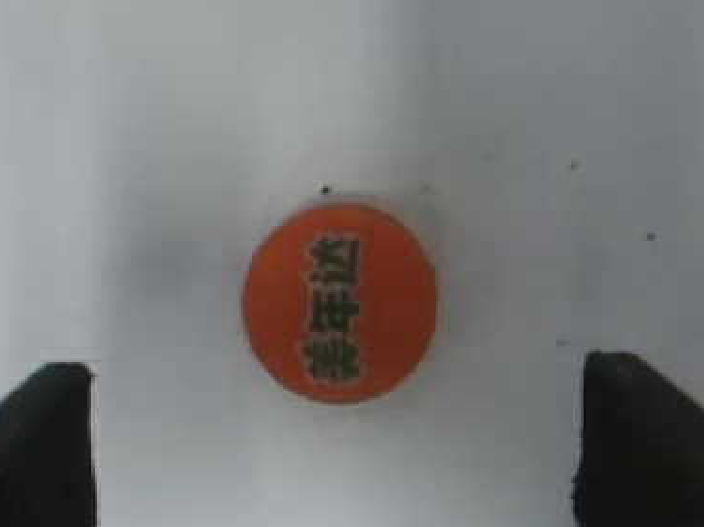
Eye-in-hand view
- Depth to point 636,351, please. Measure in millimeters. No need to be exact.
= 141
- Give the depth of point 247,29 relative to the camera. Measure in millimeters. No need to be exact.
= 140
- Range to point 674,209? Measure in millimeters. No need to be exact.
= 138
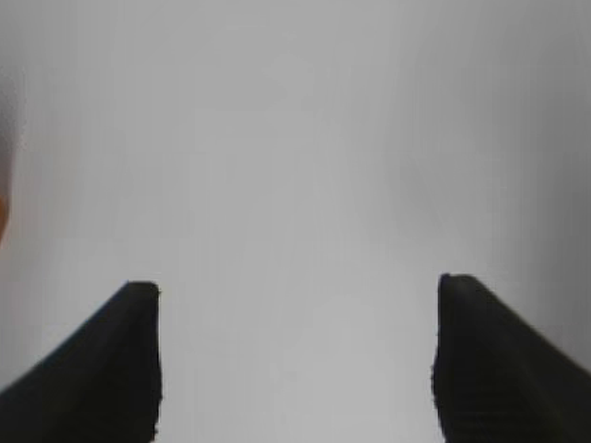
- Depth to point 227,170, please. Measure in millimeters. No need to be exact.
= 440
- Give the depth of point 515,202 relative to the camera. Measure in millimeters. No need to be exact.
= 402
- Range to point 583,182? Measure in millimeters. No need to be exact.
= 394
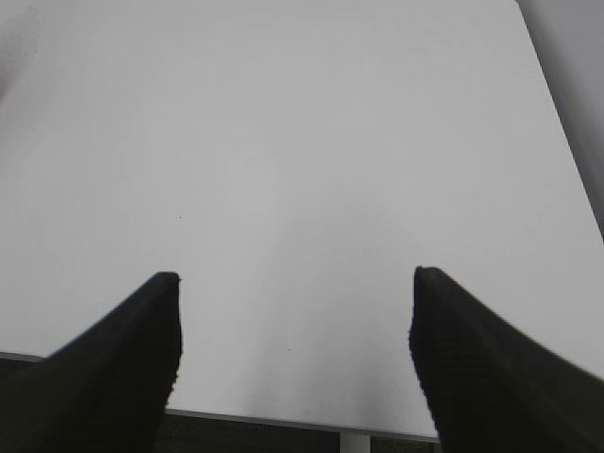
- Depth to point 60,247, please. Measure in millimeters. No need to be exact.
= 371
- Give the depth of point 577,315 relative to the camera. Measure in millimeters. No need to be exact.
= 371
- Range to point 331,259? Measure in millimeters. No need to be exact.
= 384
